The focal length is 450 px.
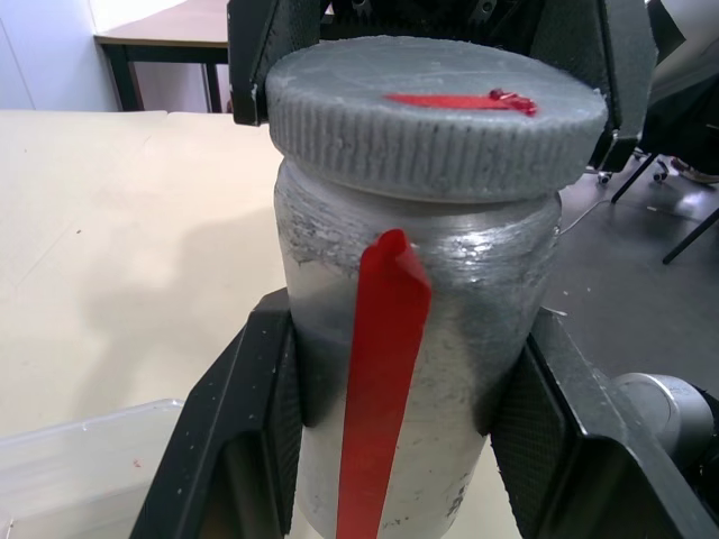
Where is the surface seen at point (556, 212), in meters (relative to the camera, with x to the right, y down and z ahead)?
(0.029, -0.008, 0.064)

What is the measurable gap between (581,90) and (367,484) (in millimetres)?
72

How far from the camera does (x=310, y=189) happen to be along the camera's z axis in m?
0.06

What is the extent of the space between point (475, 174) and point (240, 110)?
0.04 meters

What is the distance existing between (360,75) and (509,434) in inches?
2.48

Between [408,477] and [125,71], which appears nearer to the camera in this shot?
[408,477]

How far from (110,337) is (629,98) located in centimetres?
32.5

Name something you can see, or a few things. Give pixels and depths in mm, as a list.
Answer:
- jar [416, 371]: 64 mm

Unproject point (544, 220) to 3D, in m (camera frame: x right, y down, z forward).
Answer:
(0.026, -0.007, 0.061)

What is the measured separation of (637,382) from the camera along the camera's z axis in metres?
0.39

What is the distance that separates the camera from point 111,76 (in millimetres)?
1140

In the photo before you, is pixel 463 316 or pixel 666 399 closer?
pixel 463 316

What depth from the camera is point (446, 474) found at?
0.269 feet

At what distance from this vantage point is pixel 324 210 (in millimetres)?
60

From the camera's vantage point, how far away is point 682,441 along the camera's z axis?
33.8 centimetres

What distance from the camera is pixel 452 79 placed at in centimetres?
6.3

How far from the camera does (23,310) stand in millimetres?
319
